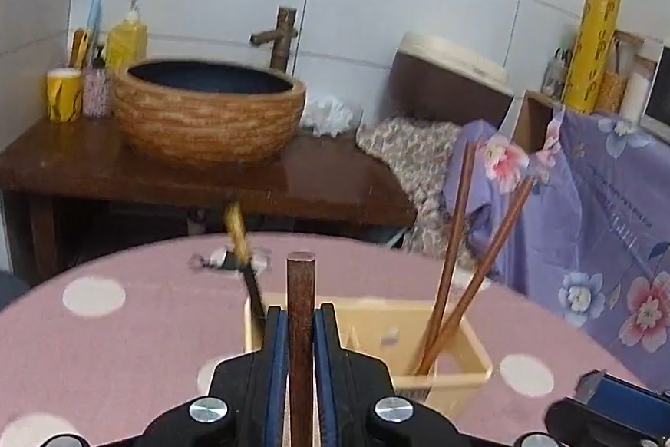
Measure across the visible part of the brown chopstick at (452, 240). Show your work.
Real size ≈ 14.0 cm
Endpoints: (427, 348), (474, 145)
Size in the image = √((474 - 427)² + (348 - 145)²) = 208 px
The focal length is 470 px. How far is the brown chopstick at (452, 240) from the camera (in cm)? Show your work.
Distance from the camera = focal length · real size / size in the image = 470 · 14.0 / 208 = 31.6 cm
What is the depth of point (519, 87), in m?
1.261
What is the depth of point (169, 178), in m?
0.778
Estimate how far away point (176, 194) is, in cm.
76.4
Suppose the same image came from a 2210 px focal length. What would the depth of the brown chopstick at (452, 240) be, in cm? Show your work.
Distance from the camera = focal length · real size / size in the image = 2210 · 14.0 / 208 = 148.8 cm
